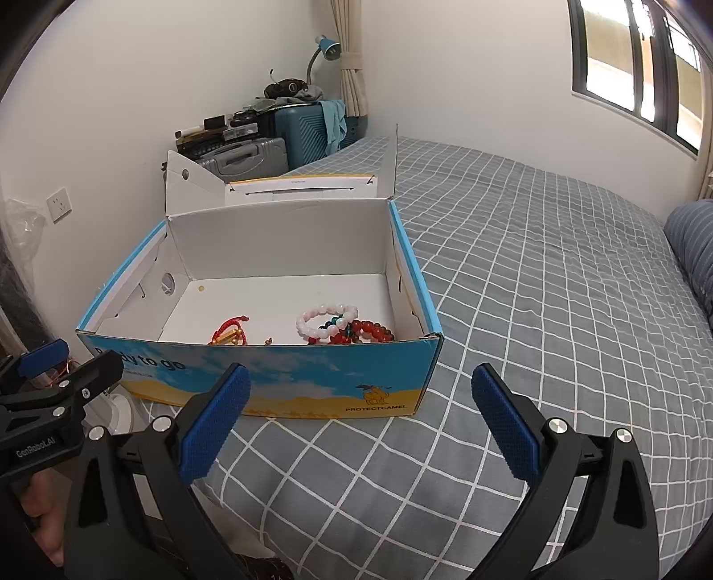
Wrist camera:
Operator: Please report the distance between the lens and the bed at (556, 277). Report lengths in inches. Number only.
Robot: 16.6
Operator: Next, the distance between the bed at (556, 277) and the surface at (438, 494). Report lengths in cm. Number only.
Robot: 43.2
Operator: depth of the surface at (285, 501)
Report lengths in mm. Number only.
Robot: 171
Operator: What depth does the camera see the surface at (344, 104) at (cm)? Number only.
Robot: 107.3
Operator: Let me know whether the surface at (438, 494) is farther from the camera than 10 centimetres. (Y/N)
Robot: Y
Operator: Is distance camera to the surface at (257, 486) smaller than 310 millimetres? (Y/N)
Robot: Y
